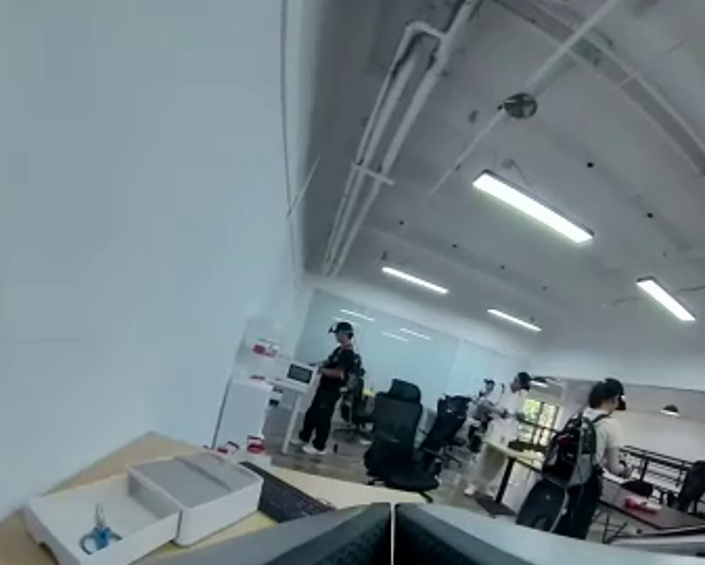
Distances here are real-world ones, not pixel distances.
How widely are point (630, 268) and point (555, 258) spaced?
1102 mm

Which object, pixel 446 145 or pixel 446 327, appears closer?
pixel 446 145

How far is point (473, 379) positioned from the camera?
16.167 ft

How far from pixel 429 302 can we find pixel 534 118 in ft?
11.08

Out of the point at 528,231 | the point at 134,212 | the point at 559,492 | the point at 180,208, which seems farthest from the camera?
the point at 528,231

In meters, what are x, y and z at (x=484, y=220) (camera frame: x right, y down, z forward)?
(1.789, -0.899, 4.177)

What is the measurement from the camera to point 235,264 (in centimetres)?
151.7

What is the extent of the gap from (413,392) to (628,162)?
9.558 ft

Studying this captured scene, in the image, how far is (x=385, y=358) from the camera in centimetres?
500.8

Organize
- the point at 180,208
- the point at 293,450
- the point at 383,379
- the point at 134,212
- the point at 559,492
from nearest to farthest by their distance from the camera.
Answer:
1. the point at 134,212
2. the point at 180,208
3. the point at 559,492
4. the point at 293,450
5. the point at 383,379

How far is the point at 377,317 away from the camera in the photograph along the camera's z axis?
518.7 centimetres

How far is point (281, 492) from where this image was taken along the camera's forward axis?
0.71 meters

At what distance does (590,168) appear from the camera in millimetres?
2573

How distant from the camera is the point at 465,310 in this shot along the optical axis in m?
5.21

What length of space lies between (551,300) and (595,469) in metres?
4.56

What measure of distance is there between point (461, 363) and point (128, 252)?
16.831ft

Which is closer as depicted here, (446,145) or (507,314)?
(446,145)

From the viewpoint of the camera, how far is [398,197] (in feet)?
14.72

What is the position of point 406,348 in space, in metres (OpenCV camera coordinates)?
(0.895, 1.077, 5.054)

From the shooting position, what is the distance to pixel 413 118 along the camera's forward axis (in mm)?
1923

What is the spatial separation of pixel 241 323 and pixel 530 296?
505.0cm

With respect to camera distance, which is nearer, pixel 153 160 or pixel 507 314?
pixel 153 160

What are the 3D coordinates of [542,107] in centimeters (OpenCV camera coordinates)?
(152.7, -153.8, 229.7)
